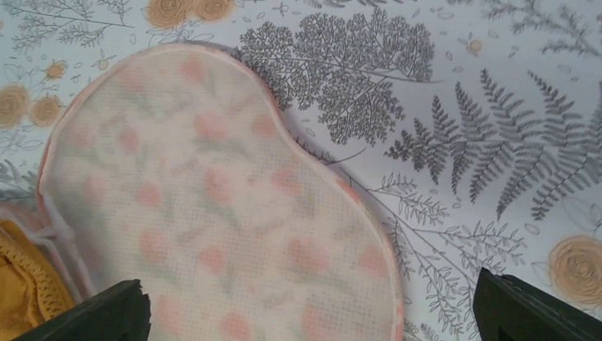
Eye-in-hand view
Give the depth of the surface at (51, 21) relative to the camera. (Unit: cm) Answer: 33.4
How far apart are the surface at (218, 307) and the surface at (51, 21) in real space, point to point? (Unit: cm) Answer: 30.3
Need the closer of the surface at (482, 191) and the surface at (154, 185) to the camera. Answer: surface at (482, 191)
